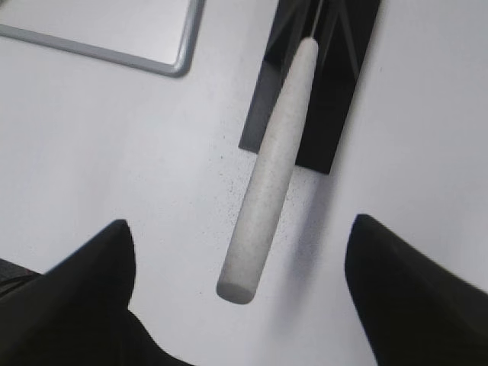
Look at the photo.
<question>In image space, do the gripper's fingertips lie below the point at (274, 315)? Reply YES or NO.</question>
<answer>NO.</answer>
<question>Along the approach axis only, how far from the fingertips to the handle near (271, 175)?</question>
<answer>Roughly 5.4 centimetres.</answer>
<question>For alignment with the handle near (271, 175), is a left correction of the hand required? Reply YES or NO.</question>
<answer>NO</answer>
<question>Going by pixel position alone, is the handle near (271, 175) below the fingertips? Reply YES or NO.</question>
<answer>NO.</answer>
